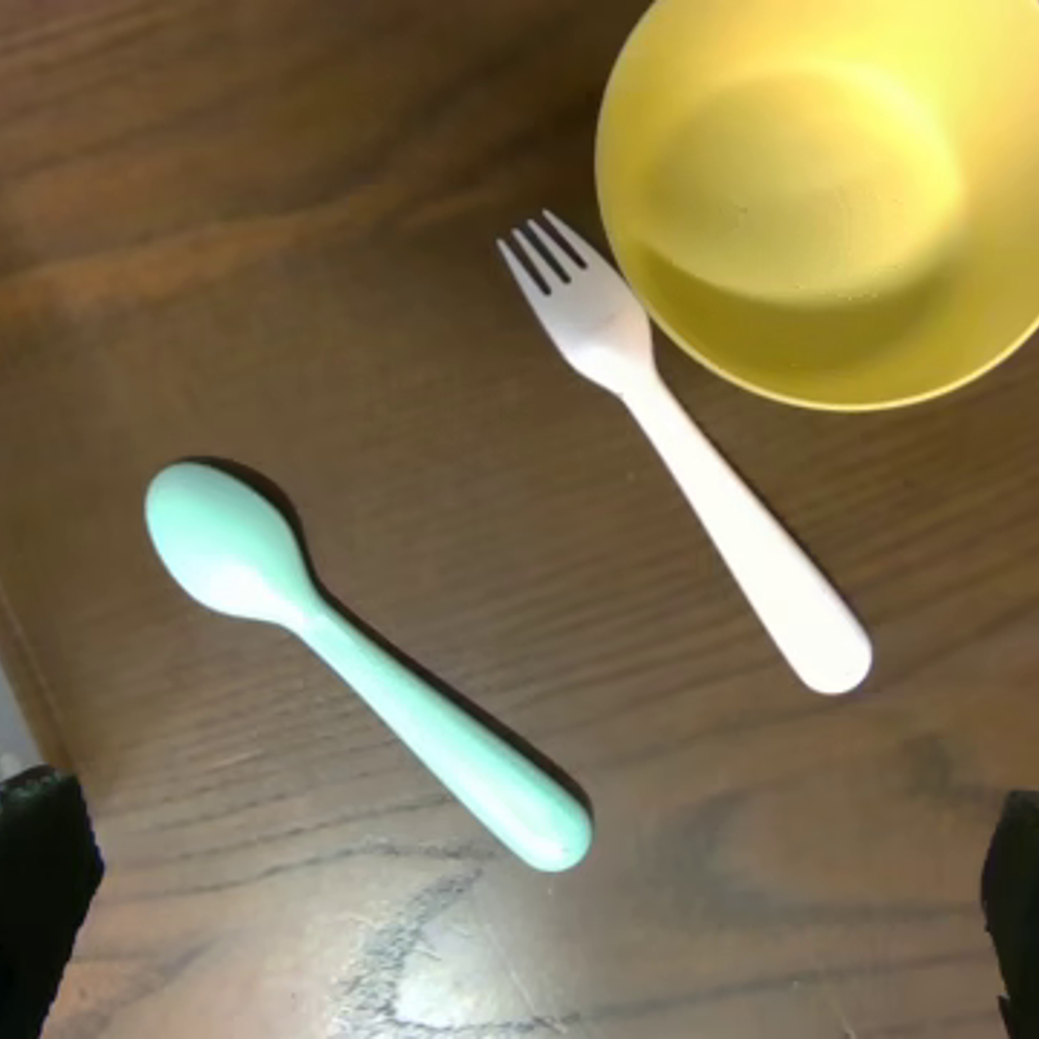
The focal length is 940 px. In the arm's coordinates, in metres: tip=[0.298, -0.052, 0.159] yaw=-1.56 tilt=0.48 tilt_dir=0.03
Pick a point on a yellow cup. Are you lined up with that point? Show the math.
Yellow cup: pixel (852, 139)
Where the gripper would land: (532, 670)
Gap right in the picture ≈ 0.090 m
Gap up in the picture ≈ 0.150 m
Picture right, in the arm's axes = (cos(yaw), sin(yaw)) = (cos(-1.56), sin(-1.56)) = (0.011, -1.000)
Picture up, in the arm's axes = (-sin(yaw), cos(yaw)) = (1.000, 0.011)
Move = gap right × picture right + gap up × picture up = 0.090 × (0.011, -1.000) + 0.150 × (1.000, 0.011) = (0.151, -0.088) m
New position = tip + move = (0.298, -0.052) + (0.151, -0.088) = (0.449, -0.140) m
Length of the move = √(0.151² + (-0.088)²) = 0.175 m
Lined up (within 0.02 m)? 0.175 ≥ 0.02, so no
